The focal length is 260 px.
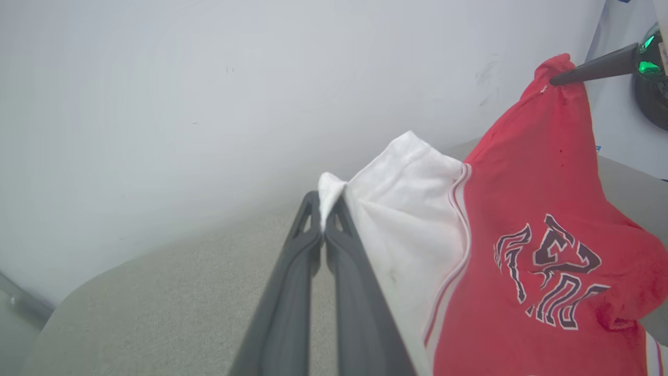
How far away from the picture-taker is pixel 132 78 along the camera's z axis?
0.48 m

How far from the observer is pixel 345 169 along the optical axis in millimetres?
736

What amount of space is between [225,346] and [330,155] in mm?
503

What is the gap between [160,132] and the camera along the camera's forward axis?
1.759 feet

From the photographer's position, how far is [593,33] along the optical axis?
0.84 meters

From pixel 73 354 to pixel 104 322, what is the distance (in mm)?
47

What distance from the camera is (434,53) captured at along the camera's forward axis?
0.68m

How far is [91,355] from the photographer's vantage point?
30.6 centimetres

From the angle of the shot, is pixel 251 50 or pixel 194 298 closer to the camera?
pixel 194 298

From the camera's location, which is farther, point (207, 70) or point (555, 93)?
point (207, 70)

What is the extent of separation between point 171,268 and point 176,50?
40.4 cm

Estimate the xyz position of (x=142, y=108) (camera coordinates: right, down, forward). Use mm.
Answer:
(-387, -143, 504)

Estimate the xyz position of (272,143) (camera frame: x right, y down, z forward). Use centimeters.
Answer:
(-15.1, -8.7, 63.4)

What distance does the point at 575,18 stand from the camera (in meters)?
0.80

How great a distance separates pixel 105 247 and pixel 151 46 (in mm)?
495

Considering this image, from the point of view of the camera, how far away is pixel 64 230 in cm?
55.5

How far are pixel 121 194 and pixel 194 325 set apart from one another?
417 mm

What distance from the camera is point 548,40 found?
2.632 ft

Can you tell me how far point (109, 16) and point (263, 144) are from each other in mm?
362

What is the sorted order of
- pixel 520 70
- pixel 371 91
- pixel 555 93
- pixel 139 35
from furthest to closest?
pixel 520 70 > pixel 371 91 > pixel 139 35 > pixel 555 93

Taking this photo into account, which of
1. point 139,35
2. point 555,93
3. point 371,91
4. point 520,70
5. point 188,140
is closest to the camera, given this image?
point 555,93

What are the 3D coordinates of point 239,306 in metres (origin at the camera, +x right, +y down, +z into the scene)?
(-0.125, 0.170, 0.337)

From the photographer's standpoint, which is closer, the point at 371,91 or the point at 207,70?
the point at 207,70
